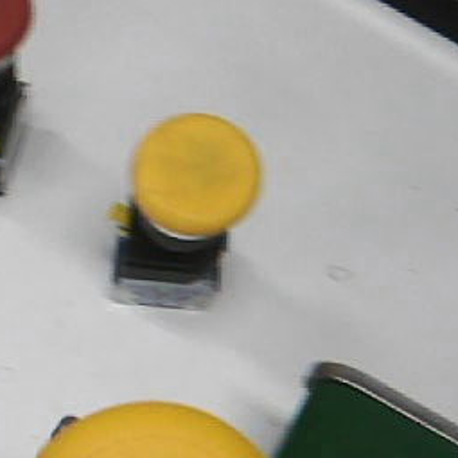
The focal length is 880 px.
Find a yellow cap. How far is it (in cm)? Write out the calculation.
Location: (198, 166)
Edge pixels: (133, 175), (259, 175)
Size in the image = 259 − 133 = 126 px
Real size ≈ 3.6 cm
Depth = focal length × real size ÷ size in the image = 880 × 3.6 ÷ 126 = 25.1 cm
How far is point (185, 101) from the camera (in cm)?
34.1
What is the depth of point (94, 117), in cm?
33.5
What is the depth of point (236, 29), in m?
0.353
